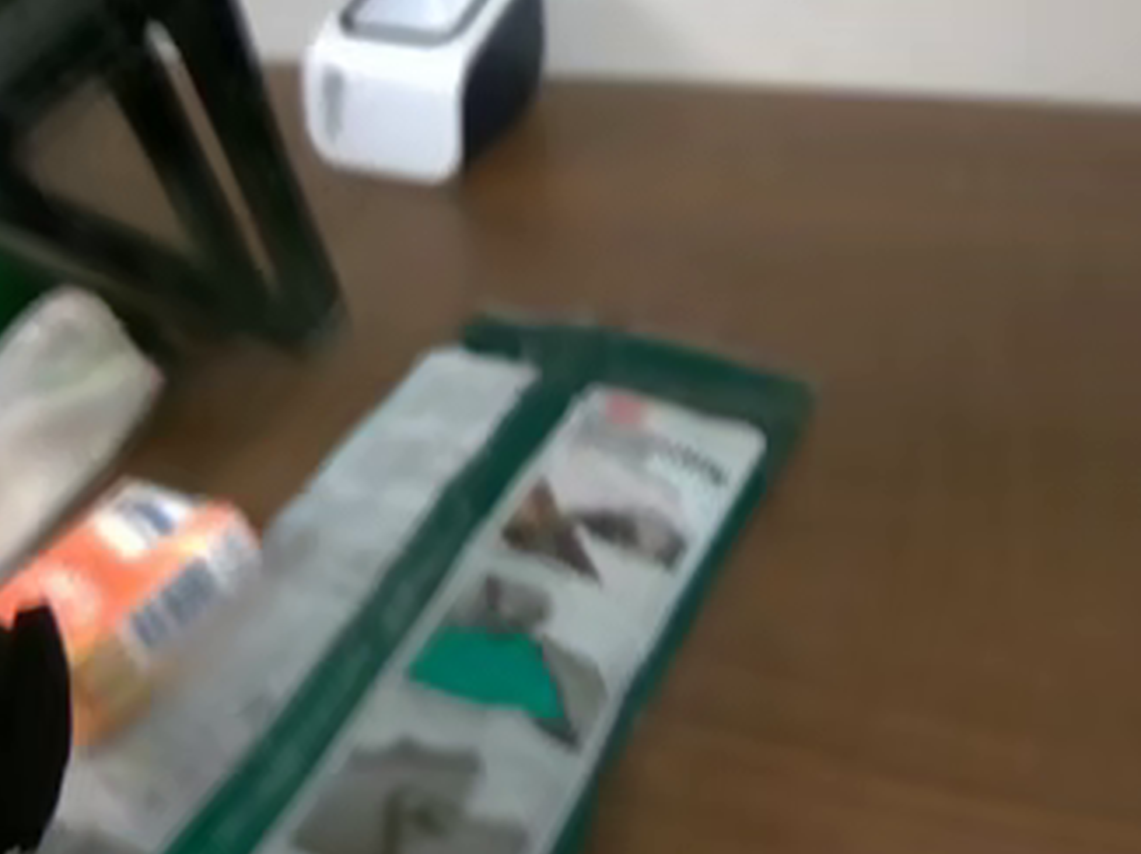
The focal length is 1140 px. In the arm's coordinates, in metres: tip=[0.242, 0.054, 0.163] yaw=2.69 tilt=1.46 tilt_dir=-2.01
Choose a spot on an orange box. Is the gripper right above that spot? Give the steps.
Orange box: pixel (152, 561)
Spot straight below the gripper: below the image
Gap right in the image ≈ -0.130 m
Gap up in the image ≈ 0.160 m
Image right, in the arm's axes = (cos(yaw), sin(yaw)) = (cos(2.69), sin(2.69)) = (-0.900, 0.436)
Image up, in the arm's axes = (-sin(yaw), cos(yaw)) = (-0.436, -0.900)
Move = gap right * image right + gap up * image up = -0.130 * (-0.900, 0.436) + 0.160 * (-0.436, -0.900) = (0.047, -0.201) m
Goal = tip + move = (0.242, 0.054) + (0.047, -0.201) = (0.289, -0.147) m
Distance to move = sqrt(0.047^2 + (-0.201)^2) = 0.206 m
Lined up (within 0.02 m)? 0.206 >= 0.02, so no
